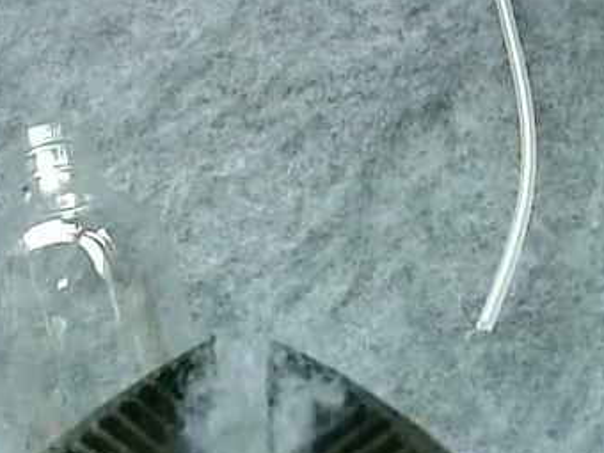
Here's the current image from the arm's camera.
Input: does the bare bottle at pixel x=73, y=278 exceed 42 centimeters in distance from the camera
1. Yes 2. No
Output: 2.
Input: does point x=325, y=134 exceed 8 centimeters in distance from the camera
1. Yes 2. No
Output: 1.
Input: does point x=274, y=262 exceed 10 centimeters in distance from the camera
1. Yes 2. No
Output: 1.
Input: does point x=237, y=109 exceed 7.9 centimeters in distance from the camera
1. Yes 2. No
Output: 1.
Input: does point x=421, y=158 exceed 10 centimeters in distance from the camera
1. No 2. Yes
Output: 2.
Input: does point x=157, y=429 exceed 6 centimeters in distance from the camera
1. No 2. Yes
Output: 2.
